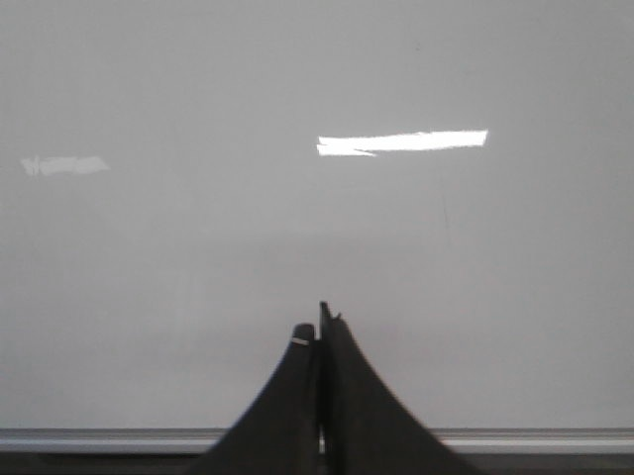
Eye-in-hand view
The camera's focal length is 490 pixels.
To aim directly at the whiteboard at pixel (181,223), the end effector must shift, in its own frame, down.
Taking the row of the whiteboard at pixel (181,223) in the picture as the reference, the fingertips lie below it.
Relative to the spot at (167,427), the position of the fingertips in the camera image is higher.
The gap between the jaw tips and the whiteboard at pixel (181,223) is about 263mm.
